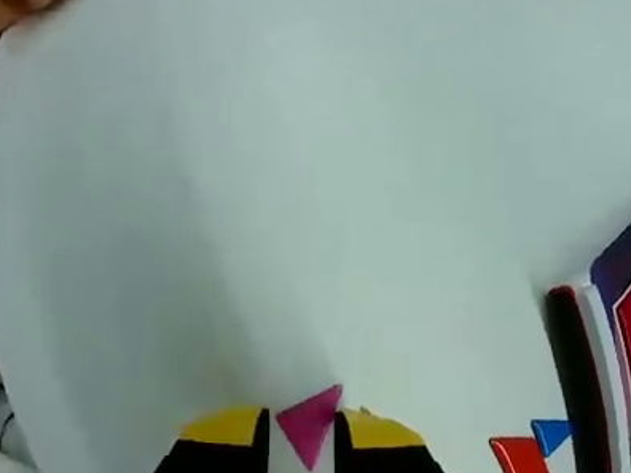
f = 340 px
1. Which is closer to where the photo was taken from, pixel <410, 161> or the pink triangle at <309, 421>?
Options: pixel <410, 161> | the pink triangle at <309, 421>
the pink triangle at <309, 421>
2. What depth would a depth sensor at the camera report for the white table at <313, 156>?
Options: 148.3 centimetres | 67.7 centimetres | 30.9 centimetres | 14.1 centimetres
14.1 centimetres
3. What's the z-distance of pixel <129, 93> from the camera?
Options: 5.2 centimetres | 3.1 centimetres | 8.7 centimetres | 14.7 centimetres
14.7 centimetres
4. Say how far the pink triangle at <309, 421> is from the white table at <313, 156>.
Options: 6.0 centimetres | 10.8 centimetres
10.8 centimetres
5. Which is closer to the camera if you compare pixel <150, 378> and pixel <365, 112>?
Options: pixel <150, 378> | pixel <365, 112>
pixel <150, 378>
